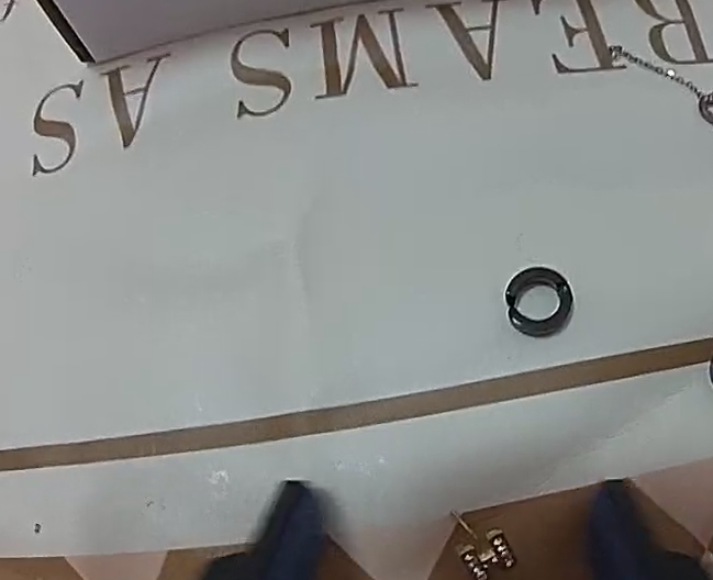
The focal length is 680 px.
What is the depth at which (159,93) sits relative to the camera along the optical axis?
16.6 cm

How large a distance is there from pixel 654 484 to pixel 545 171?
71mm

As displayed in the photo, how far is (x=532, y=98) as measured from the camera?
150mm

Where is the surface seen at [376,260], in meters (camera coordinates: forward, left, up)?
(0.142, -0.004, 0.006)

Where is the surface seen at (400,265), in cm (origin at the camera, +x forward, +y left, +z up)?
(14.1, -0.9, 0.5)

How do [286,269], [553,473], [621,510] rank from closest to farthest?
[621,510] < [553,473] < [286,269]

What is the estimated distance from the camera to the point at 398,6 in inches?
6.49

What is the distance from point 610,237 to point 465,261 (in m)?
0.032

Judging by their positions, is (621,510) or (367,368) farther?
(367,368)

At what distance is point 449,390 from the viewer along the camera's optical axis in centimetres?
13.1

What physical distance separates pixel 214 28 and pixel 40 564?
0.139m

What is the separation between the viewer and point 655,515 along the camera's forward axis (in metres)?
0.116

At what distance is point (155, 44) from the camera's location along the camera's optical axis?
171mm

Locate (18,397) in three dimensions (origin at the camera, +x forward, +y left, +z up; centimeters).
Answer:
(14.4, 8.1, -2.4)

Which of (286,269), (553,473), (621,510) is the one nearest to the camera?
(621,510)

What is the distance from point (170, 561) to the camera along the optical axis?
5.00 inches

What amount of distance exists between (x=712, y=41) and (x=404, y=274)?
0.338 feet

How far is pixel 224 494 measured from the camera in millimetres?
130

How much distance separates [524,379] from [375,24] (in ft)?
0.318

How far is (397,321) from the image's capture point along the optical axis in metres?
0.137

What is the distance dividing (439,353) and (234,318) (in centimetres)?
4.4

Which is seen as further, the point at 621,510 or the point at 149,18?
the point at 149,18
